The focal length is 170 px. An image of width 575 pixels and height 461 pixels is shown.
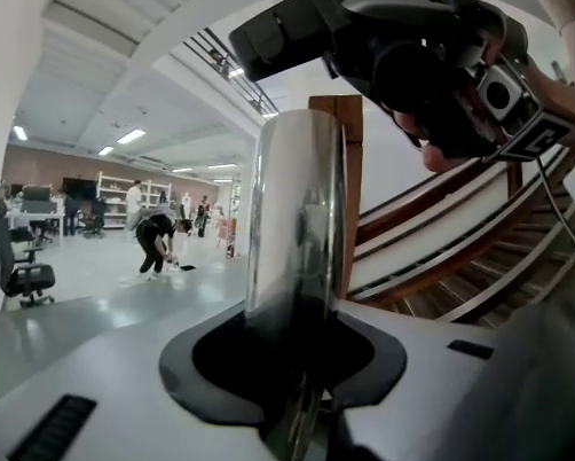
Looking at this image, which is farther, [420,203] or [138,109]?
[138,109]

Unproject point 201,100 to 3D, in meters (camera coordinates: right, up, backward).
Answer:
(-1.152, 1.729, -1.771)

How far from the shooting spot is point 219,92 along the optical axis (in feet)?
6.401

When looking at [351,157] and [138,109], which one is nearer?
[351,157]

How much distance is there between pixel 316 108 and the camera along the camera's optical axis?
39.9 cm

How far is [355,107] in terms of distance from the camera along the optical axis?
37.7 centimetres

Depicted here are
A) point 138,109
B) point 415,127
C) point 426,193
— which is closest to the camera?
point 415,127

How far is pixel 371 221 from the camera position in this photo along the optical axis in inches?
17.10

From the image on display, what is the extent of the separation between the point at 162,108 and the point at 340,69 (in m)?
3.543

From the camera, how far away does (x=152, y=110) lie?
2.120 meters

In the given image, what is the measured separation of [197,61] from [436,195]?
2.688 m

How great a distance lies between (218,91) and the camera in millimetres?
1918

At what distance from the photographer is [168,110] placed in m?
2.215

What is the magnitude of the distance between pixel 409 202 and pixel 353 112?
0.272m

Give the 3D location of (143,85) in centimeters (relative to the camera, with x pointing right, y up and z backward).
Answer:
(-199.2, 197.1, -143.9)

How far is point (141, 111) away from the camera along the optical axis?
207.9 centimetres

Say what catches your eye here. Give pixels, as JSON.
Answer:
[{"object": "black nozzle", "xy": [370, 23]}, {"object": "office chair", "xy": [20, 271]}, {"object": "shiny metal vacuum wand", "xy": [296, 215]}]

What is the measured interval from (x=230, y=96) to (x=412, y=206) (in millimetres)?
2879
